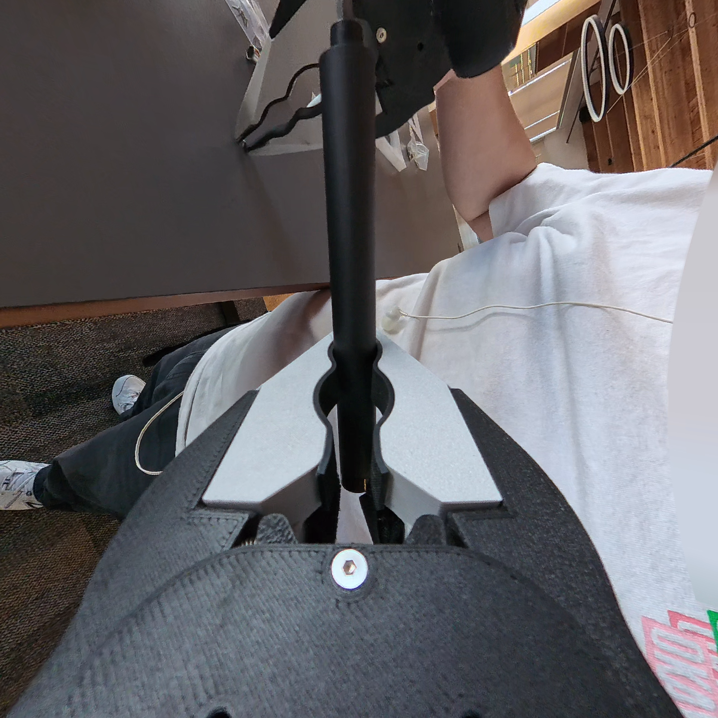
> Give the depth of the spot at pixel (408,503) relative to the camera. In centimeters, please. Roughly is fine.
7
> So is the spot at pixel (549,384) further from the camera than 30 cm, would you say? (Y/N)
N
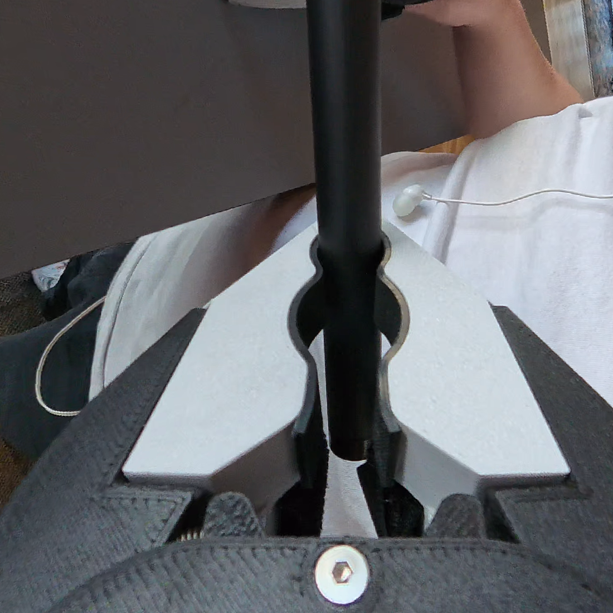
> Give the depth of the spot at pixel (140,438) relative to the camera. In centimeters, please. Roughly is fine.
8
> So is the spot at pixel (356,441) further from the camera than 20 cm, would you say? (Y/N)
N
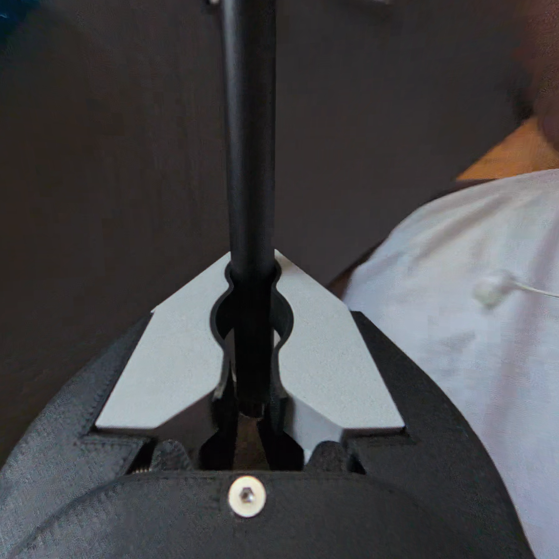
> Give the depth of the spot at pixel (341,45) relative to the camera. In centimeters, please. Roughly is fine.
22
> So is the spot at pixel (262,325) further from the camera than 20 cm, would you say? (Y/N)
N
